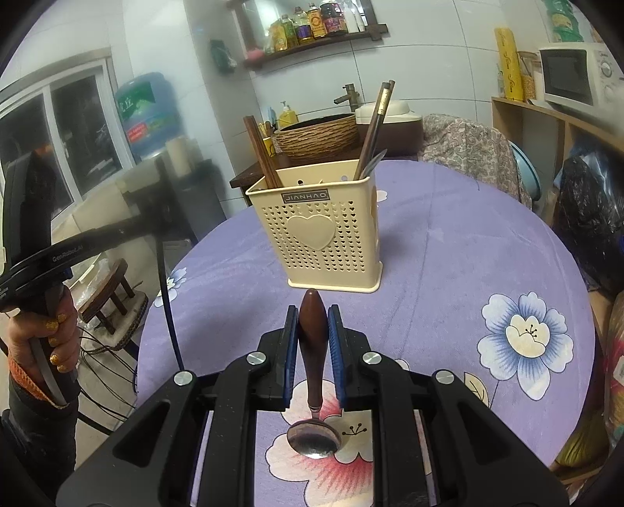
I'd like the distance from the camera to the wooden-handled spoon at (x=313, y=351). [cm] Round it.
11 centimetres
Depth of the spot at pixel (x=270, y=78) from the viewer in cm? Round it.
105 centimetres
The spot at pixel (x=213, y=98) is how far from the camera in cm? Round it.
85 centimetres
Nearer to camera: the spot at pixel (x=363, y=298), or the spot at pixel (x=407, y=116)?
the spot at pixel (x=363, y=298)
